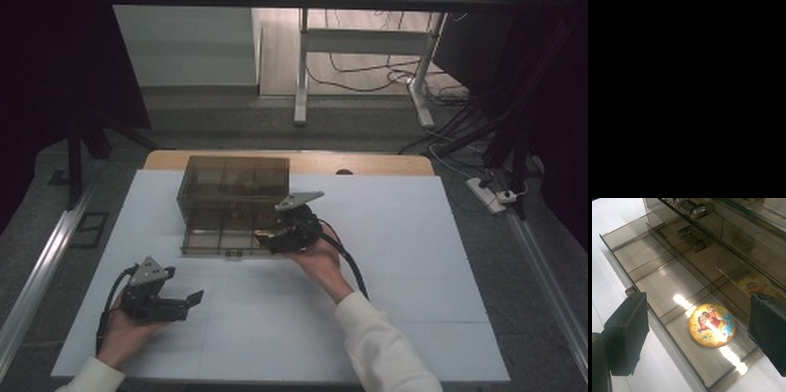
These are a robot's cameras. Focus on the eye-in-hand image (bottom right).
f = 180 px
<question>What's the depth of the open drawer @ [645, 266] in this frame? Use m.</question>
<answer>Around 0.225 metres</answer>
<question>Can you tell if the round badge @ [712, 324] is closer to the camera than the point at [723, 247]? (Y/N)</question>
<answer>N</answer>
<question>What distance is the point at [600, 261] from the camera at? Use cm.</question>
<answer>Around 23.9 centimetres</answer>
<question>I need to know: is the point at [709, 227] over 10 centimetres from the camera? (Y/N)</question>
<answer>Y</answer>
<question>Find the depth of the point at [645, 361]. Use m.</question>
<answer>Around 0.160 metres</answer>
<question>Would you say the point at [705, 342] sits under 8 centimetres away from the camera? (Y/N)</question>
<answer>N</answer>
